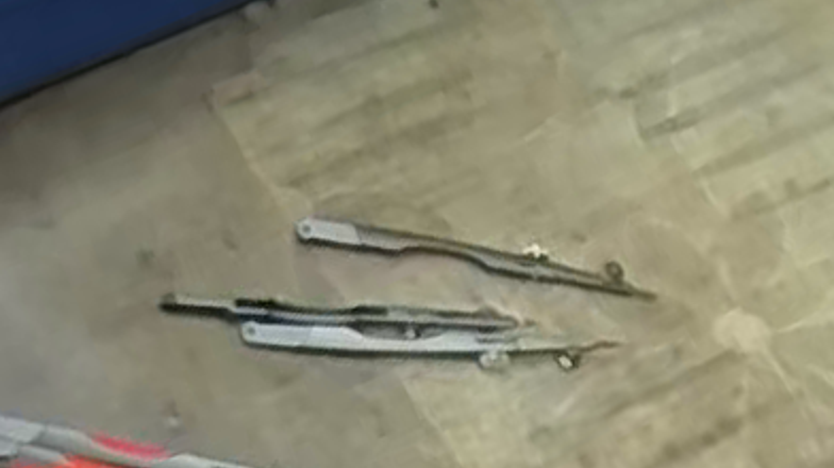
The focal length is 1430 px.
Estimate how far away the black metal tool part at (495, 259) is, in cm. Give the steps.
Endpoints: (292, 231), (640, 285)
True size: about 10.8 cm
Size in the image = sqrt((640 - 292)^2 + (285 - 231)^2) = 352 px
Distance from the camera = focal length * true size / size in the image = 1430 * 10.8 / 352 = 43.9 cm
